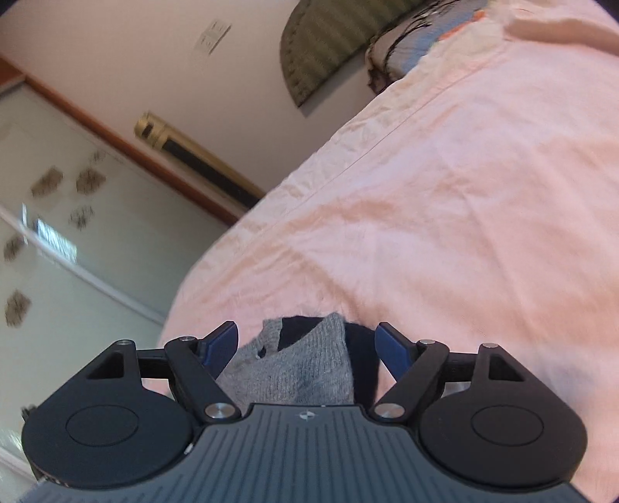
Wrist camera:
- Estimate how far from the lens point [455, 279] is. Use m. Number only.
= 0.155
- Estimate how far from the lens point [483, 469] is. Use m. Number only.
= 0.035
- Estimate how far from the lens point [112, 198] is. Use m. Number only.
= 1.065
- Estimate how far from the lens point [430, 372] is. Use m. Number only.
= 0.073
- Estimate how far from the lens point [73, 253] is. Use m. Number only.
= 0.818
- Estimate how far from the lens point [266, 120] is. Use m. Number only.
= 1.140
